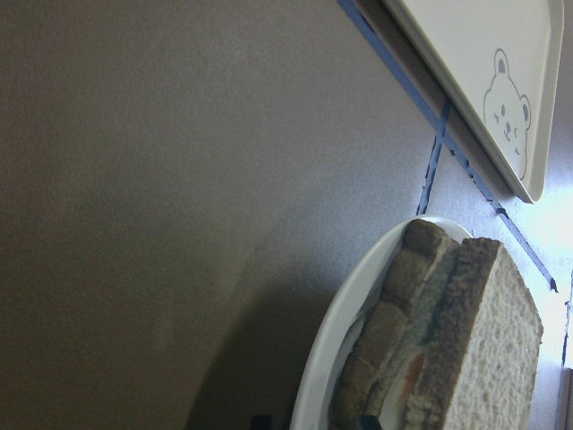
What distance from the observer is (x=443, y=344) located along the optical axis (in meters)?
0.169

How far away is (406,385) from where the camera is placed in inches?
6.59

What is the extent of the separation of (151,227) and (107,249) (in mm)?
16

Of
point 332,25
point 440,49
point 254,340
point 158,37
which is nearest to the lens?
point 158,37

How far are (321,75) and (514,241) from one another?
0.927 feet

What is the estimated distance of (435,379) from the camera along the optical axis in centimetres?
16.3

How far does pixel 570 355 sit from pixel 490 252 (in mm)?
476

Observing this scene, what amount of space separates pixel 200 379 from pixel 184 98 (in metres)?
0.101

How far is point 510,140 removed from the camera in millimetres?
375

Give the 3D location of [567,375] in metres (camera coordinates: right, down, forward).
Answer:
(0.349, 0.197, 0.515)

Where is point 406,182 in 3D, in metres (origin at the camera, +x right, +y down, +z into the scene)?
(0.073, -0.021, 0.252)

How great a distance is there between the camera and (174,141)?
0.145m

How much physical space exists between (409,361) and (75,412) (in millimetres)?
123

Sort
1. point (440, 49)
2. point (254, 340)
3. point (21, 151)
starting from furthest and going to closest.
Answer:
point (440, 49) → point (254, 340) → point (21, 151)

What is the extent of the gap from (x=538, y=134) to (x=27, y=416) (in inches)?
18.58

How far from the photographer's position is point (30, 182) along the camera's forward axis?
0.377 ft

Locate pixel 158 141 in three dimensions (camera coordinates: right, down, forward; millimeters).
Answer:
(-43, -26, 141)

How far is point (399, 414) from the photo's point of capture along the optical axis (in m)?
0.163

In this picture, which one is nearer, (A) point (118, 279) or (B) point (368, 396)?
(A) point (118, 279)

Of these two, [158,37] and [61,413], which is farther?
[158,37]

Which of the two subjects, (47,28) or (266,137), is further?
(266,137)

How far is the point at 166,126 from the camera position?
14.3 centimetres

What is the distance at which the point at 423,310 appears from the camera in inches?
7.04
